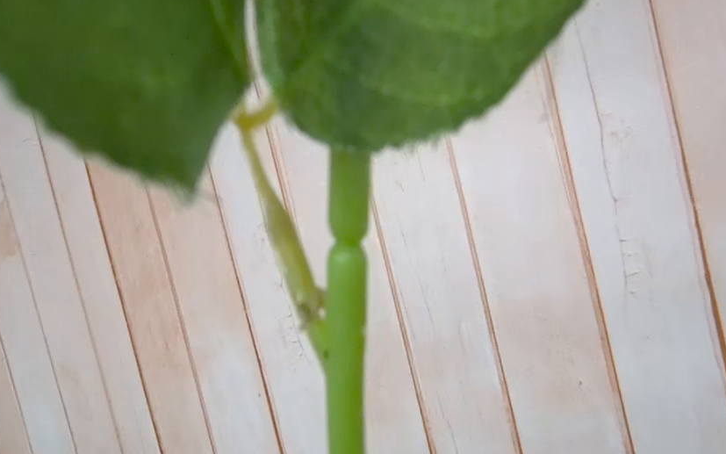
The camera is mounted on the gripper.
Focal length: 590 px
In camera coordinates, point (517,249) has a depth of 43.3 cm.
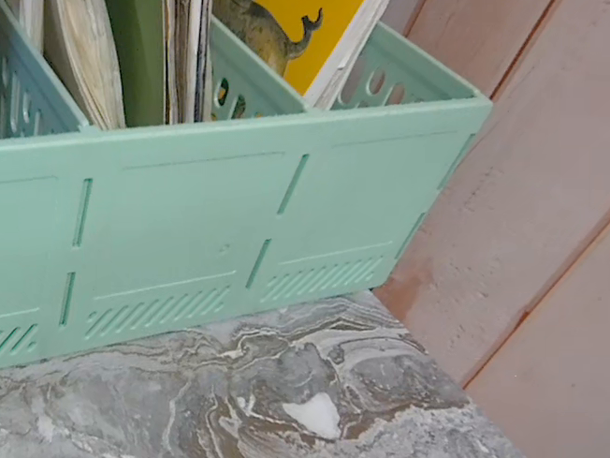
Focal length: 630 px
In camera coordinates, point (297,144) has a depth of 22.3 cm.
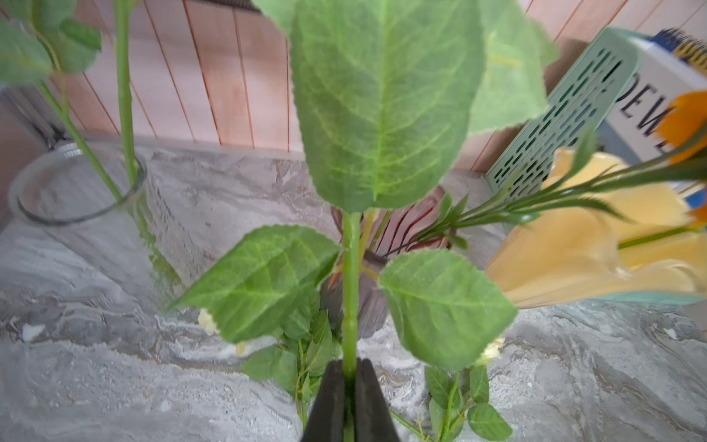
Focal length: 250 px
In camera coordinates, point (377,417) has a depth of 6.4 cm.
